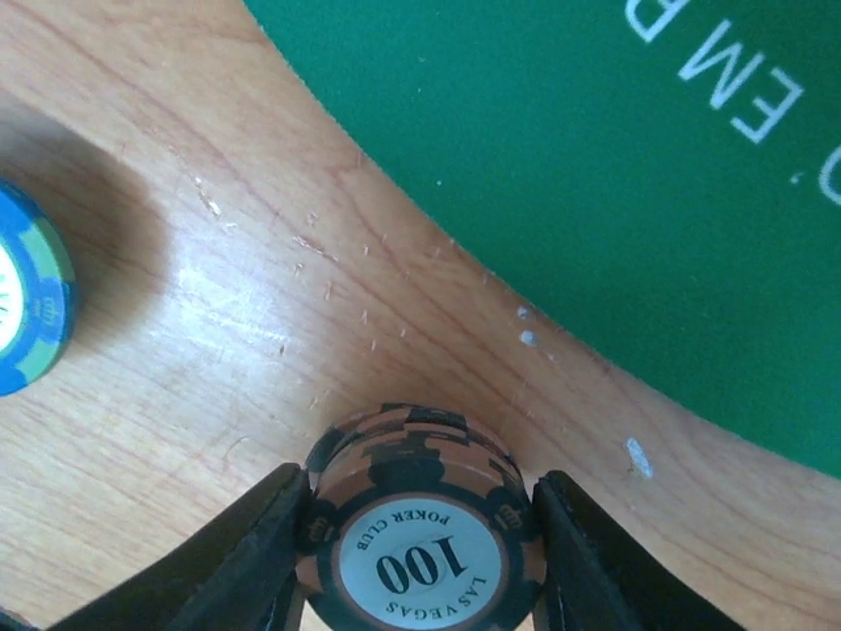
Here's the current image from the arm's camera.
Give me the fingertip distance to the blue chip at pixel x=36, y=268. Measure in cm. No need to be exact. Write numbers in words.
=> Eight centimetres
